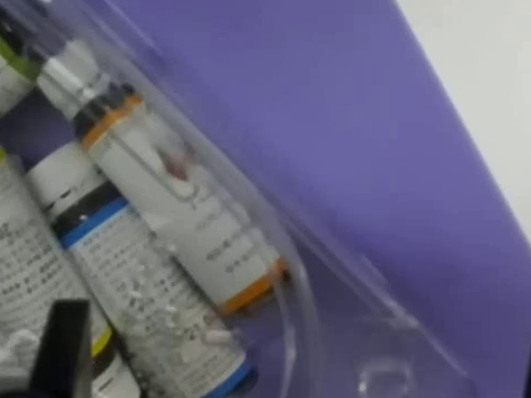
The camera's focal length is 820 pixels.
Input: If this photo were printed on thin paper, held up to a light and viewed from the back, on which side would the vial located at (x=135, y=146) be: right or left?
Output: right
Input: Does a rightward nudge carry the vial toward the centre or away from the centre of the image?
Output: toward the centre
